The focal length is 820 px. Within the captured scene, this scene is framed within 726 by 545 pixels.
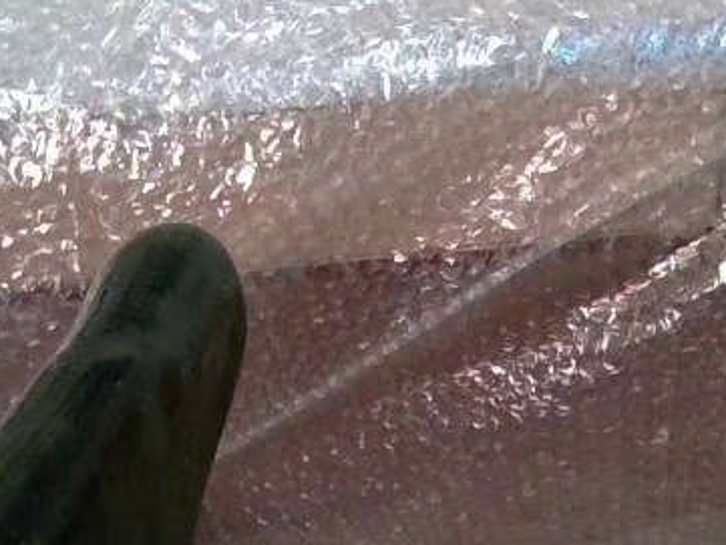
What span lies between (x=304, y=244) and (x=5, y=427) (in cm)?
21.3

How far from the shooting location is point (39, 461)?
0.215ft

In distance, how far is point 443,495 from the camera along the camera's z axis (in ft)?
1.295

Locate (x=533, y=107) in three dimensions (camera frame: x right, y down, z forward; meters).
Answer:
(0.052, -0.050, 0.242)

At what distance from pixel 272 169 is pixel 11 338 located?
0.443 feet

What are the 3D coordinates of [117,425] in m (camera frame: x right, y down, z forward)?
(-0.020, 0.013, 0.070)

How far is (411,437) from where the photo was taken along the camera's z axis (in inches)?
14.46

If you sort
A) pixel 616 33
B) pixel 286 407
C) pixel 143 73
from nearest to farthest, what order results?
pixel 616 33 → pixel 143 73 → pixel 286 407

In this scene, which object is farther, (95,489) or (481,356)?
(481,356)

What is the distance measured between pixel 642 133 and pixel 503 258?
0.065 m

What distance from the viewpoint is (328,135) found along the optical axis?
25.5cm

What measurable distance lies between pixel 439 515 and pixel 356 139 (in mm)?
228

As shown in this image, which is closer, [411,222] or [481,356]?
[411,222]

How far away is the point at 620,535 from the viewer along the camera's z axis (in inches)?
15.39

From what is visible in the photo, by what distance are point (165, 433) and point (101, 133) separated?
0.212m

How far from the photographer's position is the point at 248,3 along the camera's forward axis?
26.7 cm

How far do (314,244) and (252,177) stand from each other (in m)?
0.032

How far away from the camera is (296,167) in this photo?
0.263 m

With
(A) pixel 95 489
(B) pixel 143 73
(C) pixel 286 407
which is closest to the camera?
(A) pixel 95 489

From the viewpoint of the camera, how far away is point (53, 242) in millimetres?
294

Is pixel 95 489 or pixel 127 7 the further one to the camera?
pixel 127 7

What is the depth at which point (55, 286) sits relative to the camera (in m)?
0.307

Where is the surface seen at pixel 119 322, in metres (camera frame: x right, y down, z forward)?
(-0.024, 0.005, 0.083)
